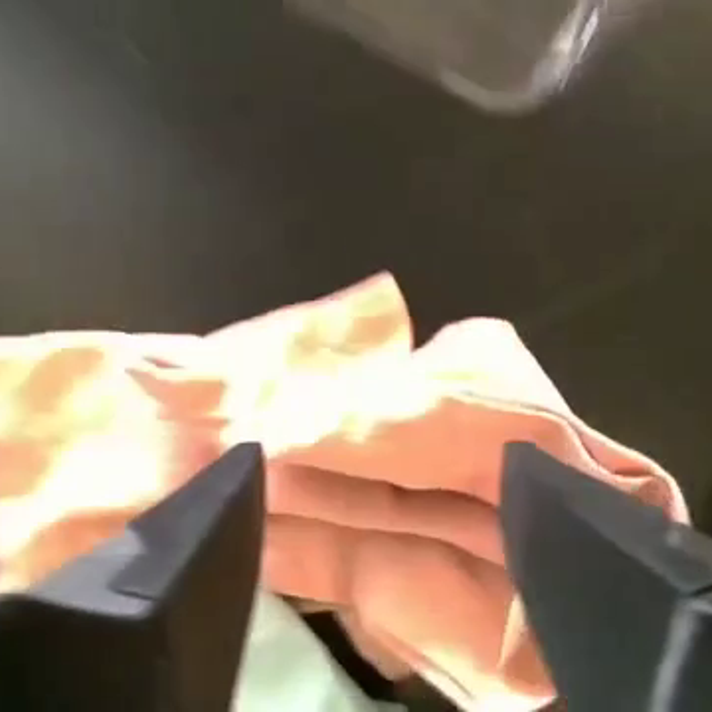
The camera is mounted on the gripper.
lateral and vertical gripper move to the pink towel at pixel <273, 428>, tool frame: Left 2.6 centimeters, down 2.8 centimeters.
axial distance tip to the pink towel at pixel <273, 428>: 7.1 centimeters.
